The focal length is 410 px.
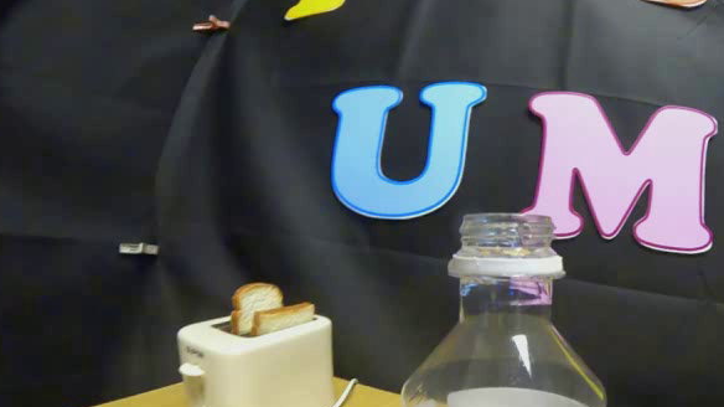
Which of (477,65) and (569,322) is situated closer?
(569,322)

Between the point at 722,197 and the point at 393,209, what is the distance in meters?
0.59

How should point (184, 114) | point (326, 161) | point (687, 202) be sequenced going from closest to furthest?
point (687, 202) < point (326, 161) < point (184, 114)

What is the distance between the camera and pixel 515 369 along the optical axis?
0.09 metres

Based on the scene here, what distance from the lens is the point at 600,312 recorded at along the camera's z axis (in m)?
0.54

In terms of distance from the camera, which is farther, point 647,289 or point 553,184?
point 553,184

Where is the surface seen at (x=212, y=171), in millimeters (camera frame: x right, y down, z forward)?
(-418, -114, 1070)

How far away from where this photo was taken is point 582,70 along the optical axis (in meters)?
0.64

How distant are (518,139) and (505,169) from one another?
0.07 meters

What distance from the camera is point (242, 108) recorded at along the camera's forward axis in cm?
105.5

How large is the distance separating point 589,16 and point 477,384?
0.85 metres

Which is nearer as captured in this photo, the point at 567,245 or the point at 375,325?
the point at 567,245

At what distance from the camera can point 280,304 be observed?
0.58 metres

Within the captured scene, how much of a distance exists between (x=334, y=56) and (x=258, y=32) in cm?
38.4

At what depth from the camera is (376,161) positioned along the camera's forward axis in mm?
800

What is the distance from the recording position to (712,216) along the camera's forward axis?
47.8cm

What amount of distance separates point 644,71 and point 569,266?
0.45 m

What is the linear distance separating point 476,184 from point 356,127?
0.30 meters

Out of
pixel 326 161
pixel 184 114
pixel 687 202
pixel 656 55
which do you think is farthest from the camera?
pixel 184 114

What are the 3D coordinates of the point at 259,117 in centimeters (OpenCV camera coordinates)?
(-27.4, -25.5, 100.6)

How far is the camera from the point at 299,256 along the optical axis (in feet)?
2.79

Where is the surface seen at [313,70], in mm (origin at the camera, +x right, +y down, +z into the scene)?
(-143, -372, 952)

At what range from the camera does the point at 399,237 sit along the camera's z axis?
74.6 centimetres
